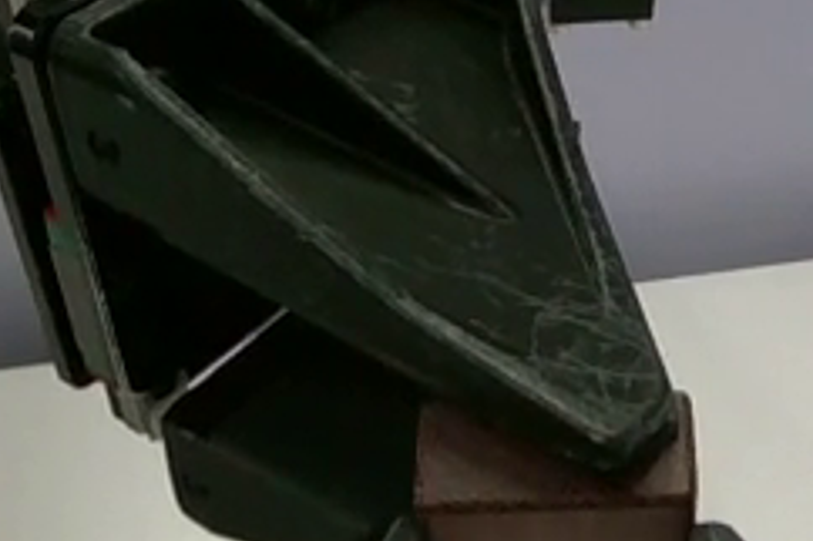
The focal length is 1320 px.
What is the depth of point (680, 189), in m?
0.751
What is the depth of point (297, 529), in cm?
18.6
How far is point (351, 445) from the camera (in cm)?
18.3
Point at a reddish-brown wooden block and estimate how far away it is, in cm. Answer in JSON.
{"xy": [555, 525], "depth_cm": 14.3}
